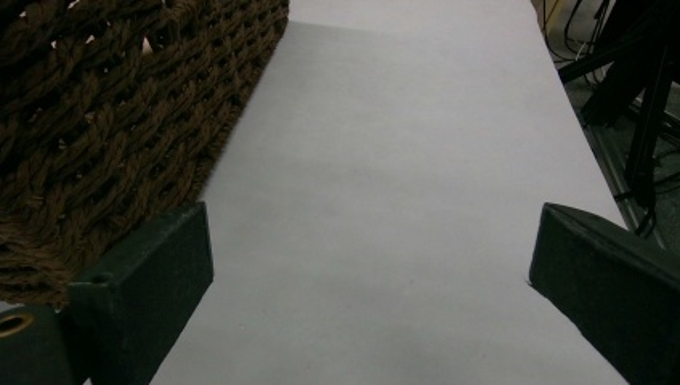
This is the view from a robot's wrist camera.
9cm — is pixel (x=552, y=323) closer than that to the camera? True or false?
false
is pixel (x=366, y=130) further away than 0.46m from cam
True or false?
false
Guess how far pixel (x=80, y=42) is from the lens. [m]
0.097m
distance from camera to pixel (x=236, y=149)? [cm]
20.2cm
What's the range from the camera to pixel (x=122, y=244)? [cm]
6.7cm
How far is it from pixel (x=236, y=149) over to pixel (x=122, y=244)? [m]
0.141m
